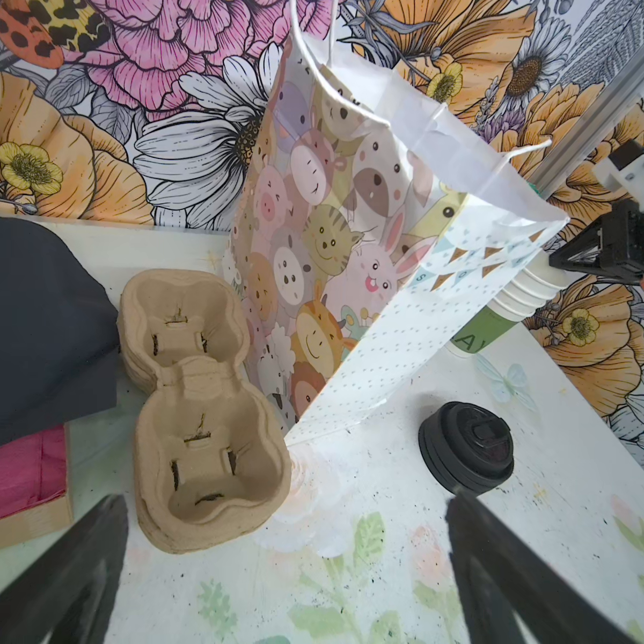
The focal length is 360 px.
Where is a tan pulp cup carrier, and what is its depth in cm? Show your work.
Pixel: (211, 454)
Opposite edges: (192, 271), (219, 543)
Apparent size = √((219 - 192)² + (543 - 271)²) = 273 px
Actual size ≈ 21.1 cm
Distance = focal length × actual size / apparent size = 360 × 21.1 / 273 = 27.8 cm
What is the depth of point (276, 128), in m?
0.295
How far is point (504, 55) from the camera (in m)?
0.508
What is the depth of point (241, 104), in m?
0.435
